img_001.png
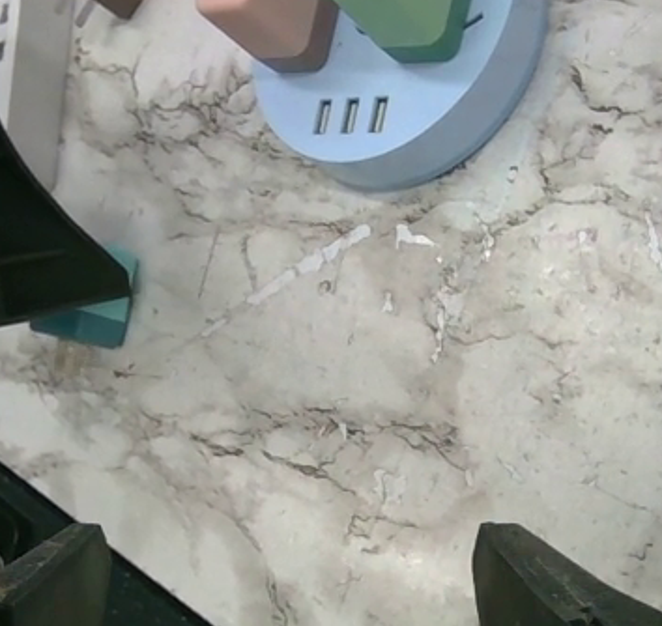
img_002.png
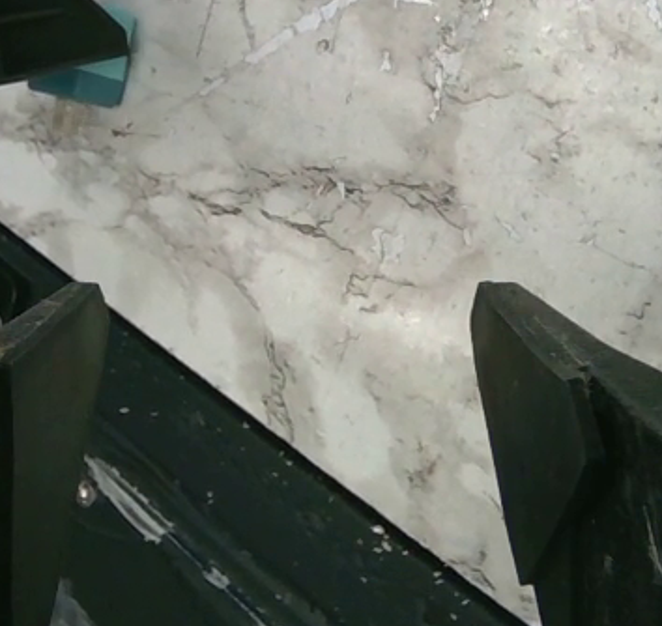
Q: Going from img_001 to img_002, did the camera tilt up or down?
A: down
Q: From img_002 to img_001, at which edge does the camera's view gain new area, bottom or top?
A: top
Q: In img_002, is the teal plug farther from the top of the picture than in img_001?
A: no
